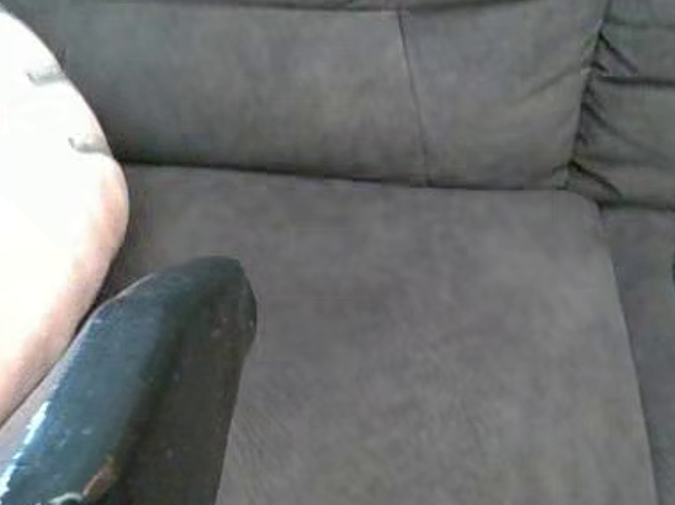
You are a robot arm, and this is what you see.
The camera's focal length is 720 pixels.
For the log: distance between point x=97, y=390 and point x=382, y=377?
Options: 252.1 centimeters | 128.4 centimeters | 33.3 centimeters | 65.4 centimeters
33.3 centimeters

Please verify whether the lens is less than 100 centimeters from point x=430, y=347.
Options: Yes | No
Yes

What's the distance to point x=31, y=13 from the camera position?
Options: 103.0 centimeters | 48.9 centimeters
48.9 centimeters

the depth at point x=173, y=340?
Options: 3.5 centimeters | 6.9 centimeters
6.9 centimeters

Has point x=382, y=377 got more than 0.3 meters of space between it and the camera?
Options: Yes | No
Yes

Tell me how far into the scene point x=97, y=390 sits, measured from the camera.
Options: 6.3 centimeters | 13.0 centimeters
6.3 centimeters

